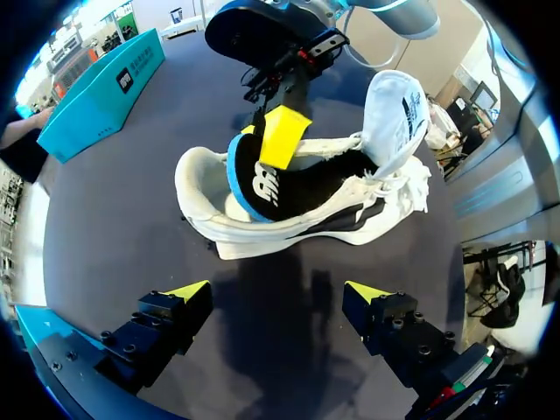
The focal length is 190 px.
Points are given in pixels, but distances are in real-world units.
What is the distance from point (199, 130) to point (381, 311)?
30.4 centimetres

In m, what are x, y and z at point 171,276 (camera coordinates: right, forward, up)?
(-0.127, 0.185, -0.074)

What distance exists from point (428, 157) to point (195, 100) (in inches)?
18.37

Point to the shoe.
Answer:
(376, 131)

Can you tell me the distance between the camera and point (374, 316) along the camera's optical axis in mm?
61

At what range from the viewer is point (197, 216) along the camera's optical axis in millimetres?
109

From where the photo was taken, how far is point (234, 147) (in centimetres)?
10.8

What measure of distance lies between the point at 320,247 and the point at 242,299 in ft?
0.346

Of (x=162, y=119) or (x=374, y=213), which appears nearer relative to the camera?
(x=374, y=213)

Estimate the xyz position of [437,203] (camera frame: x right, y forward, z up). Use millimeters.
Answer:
(278, 237, 18)

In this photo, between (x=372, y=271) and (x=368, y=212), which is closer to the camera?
(x=368, y=212)

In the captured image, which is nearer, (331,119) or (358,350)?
(358,350)

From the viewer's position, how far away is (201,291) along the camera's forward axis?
86 millimetres

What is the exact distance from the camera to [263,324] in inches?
6.93

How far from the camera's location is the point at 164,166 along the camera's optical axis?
0.228 metres

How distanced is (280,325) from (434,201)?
12.24 inches

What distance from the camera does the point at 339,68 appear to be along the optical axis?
342 millimetres

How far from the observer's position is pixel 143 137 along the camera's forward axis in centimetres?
24.5
